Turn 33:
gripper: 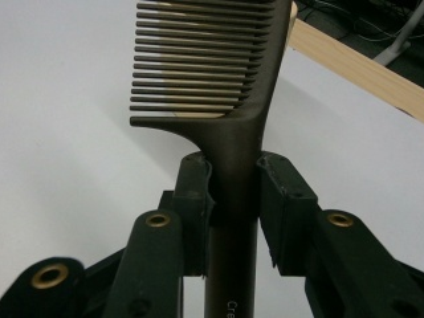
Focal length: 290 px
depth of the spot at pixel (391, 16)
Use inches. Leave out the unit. 66.1
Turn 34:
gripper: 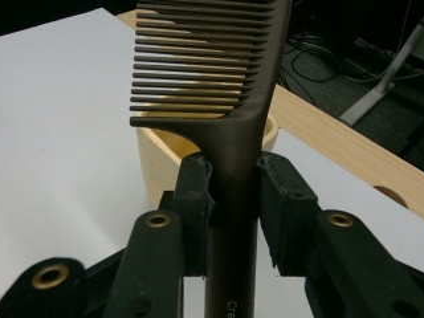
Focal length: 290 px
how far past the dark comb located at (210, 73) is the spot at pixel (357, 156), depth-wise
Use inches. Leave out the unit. 10.8
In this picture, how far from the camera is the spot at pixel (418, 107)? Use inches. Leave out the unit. 59.1
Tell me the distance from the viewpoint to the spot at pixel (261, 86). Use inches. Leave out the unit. 3.8
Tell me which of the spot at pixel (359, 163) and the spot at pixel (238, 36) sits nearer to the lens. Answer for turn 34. spot at pixel (238, 36)
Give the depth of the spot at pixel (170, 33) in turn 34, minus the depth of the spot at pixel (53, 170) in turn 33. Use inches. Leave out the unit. -5.7
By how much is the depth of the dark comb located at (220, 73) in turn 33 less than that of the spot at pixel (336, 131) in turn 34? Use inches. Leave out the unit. 11.9
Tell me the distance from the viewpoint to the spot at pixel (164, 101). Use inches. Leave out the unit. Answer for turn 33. 3.7
